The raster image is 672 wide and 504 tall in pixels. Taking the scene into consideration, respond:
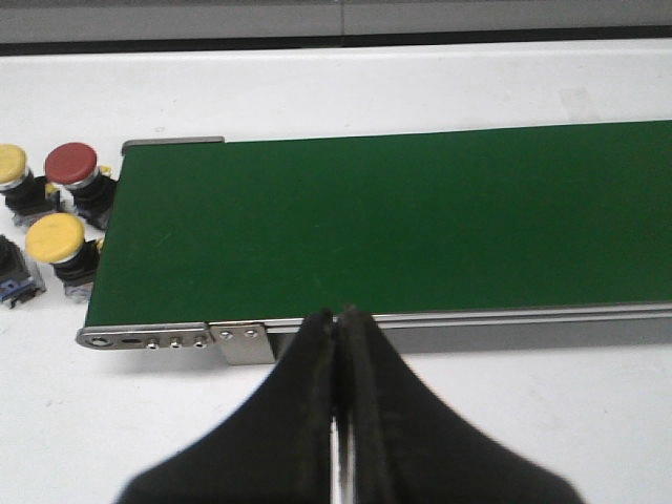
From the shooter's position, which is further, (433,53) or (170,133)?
(433,53)

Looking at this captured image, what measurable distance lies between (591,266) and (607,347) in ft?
0.263

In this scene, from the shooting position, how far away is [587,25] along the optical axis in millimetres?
546

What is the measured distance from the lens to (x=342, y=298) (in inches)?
12.60

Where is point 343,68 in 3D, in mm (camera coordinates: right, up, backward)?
(7, 166, -535)

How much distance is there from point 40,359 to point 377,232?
26.2cm

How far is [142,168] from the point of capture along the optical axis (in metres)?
0.383

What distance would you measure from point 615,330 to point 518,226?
0.114 m

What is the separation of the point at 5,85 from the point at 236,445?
1.975 feet

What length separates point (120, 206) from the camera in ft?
1.198

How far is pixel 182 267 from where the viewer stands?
33.6 cm

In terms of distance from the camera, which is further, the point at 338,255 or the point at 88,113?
the point at 88,113

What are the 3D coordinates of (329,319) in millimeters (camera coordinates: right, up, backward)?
(-2, -20, -115)

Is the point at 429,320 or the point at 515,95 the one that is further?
the point at 515,95

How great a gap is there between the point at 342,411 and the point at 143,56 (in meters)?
0.544

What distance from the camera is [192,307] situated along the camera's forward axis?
1.050ft

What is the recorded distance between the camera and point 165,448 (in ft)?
1.123

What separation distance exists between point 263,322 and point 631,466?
24.9cm

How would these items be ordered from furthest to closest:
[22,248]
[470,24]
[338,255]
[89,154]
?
[470,24] → [22,248] → [89,154] → [338,255]

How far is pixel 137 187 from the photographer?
1.227 feet

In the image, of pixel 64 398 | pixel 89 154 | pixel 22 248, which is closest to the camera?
pixel 64 398

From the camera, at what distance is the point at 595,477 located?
323 millimetres

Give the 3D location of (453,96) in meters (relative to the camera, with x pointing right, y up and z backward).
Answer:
(0.115, 0.131, -0.509)
